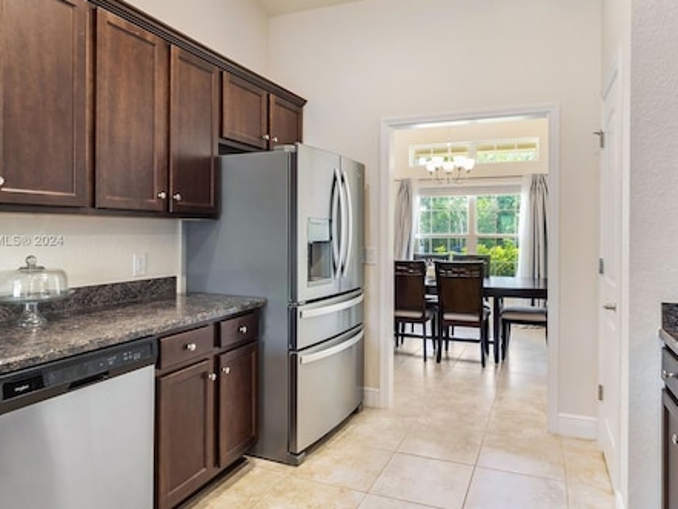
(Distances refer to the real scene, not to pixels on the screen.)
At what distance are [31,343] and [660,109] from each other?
2469mm

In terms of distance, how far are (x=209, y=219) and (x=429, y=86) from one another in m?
1.84

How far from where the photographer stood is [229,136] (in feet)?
9.39

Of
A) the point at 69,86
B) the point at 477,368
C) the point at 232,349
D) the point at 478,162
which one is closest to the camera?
the point at 69,86

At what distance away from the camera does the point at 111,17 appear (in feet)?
6.90

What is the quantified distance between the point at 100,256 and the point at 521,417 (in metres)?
2.90

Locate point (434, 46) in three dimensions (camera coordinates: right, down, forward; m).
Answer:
(0.70, -1.52, 3.30)

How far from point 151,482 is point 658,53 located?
2.68 metres

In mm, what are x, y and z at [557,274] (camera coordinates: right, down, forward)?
(1449, 131, 2992)

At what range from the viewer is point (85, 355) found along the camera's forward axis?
5.48ft

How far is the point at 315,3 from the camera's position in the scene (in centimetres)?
357

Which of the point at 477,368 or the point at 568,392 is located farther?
the point at 477,368

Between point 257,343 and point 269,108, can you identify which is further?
point 269,108

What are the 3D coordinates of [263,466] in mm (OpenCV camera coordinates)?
(-419, 1196, 2658)

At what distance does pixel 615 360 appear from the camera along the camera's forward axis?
2.21 metres

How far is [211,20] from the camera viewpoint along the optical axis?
319 cm

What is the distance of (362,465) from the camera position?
2.64 metres

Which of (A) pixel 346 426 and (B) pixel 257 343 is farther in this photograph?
(A) pixel 346 426

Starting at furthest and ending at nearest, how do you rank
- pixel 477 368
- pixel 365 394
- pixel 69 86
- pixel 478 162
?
1. pixel 478 162
2. pixel 477 368
3. pixel 365 394
4. pixel 69 86

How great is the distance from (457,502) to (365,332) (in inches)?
57.2

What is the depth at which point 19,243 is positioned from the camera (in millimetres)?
2080

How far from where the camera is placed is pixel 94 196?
6.81ft

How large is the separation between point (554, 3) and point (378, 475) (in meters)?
3.14
